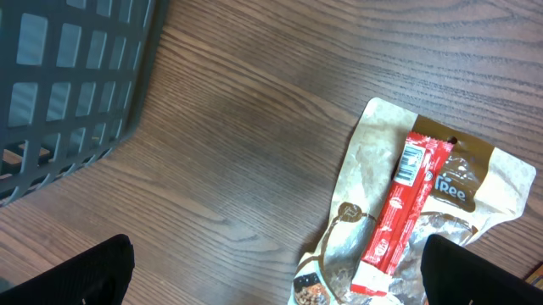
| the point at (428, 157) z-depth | 21.6 cm |
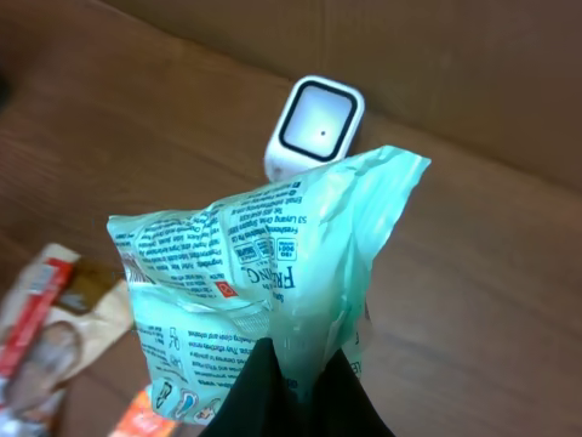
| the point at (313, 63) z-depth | 52.3 cm |
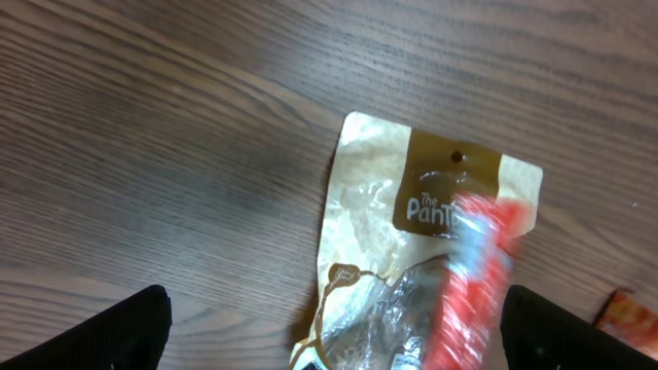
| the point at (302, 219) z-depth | 22.7 cm |
